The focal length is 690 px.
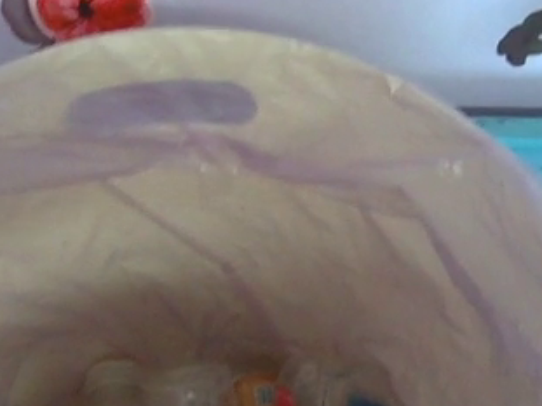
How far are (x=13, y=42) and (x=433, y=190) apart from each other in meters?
0.268

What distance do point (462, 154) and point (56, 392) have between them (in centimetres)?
30.1

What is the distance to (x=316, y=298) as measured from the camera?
0.394 metres

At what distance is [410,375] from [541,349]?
14.5 cm

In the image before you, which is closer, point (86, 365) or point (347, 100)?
point (347, 100)

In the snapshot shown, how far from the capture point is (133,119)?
0.307 meters

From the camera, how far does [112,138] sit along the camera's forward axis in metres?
0.310

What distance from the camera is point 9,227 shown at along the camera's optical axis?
0.307 m

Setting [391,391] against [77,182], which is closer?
[77,182]

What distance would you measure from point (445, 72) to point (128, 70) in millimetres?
233

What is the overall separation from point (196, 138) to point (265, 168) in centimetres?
3.7

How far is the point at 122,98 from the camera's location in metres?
0.298

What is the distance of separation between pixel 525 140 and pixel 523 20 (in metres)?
0.070

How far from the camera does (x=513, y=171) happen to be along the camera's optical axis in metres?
0.245

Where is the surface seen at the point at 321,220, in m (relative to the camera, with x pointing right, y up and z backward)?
(0.024, -0.009, -0.347)

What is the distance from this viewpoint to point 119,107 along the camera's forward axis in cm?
30.0

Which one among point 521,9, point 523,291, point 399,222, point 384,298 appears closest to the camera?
point 523,291

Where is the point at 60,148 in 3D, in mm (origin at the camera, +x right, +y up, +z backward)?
(-94, 24, -297)

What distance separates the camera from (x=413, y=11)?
408 millimetres

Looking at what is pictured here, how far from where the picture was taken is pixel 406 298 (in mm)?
335

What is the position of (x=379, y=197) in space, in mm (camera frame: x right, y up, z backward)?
(45, 2, -301)

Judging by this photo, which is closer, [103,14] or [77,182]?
[77,182]

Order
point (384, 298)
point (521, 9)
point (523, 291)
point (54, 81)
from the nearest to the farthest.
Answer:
point (523, 291) → point (54, 81) → point (384, 298) → point (521, 9)
